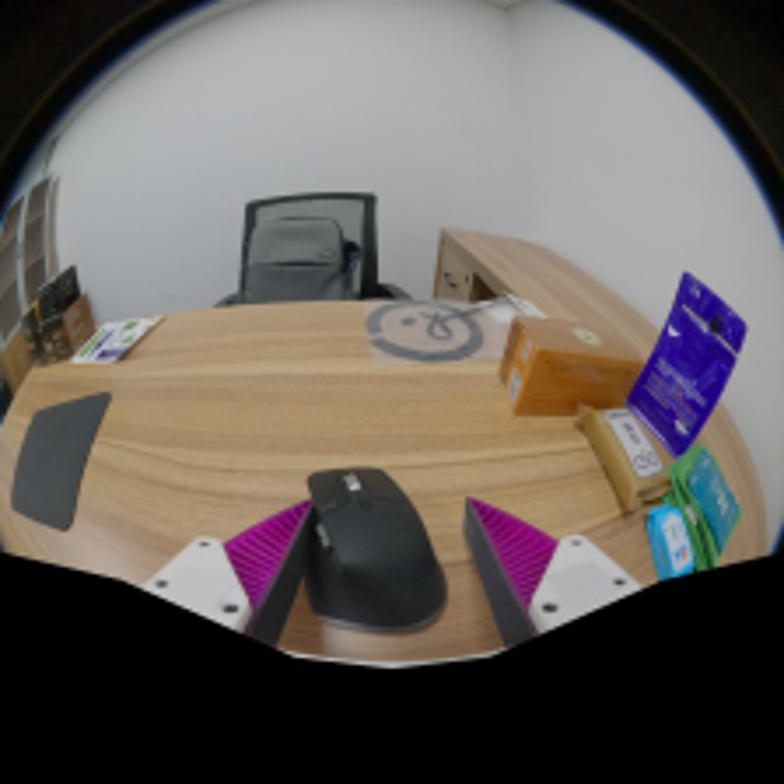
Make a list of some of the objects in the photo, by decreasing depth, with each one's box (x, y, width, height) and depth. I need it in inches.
1. black office chair: [217, 192, 193, 116]; 29.3 in
2. gray backpack: [242, 217, 115, 84]; 29.2 in
3. brown cardboard box: [500, 315, 144, 101]; 9.8 in
4. beige snack package: [578, 406, 94, 105]; 7.9 in
5. black computer mouse: [304, 469, 144, 161]; 4.8 in

